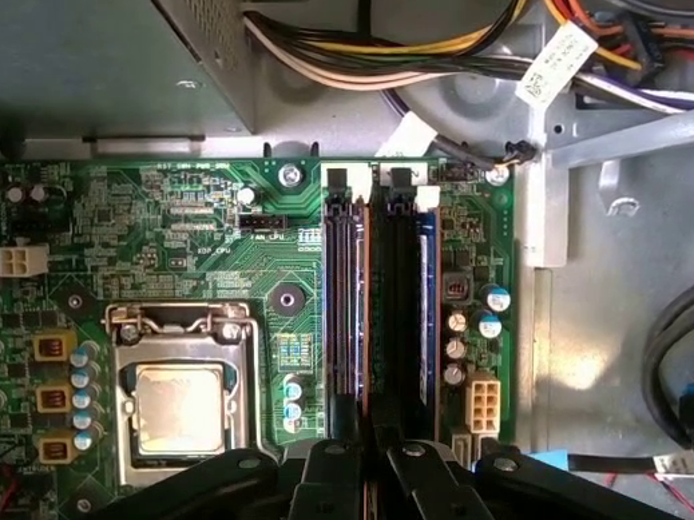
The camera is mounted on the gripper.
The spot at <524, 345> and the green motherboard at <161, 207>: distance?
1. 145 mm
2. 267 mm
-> 1.
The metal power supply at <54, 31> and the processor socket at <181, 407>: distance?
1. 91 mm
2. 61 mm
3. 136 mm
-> 3.
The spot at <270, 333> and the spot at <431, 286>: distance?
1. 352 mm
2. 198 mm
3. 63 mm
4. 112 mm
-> 3.
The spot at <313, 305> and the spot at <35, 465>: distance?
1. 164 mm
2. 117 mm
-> 2.
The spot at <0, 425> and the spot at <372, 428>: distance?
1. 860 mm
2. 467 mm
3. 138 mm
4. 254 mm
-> 3.
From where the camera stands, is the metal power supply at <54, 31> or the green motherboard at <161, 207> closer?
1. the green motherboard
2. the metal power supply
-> 2.
